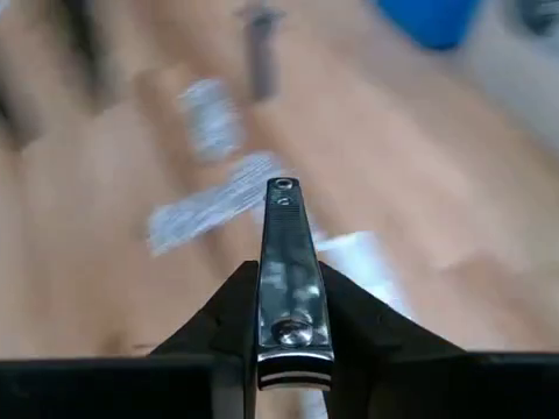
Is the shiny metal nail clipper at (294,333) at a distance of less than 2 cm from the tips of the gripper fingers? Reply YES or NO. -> NO
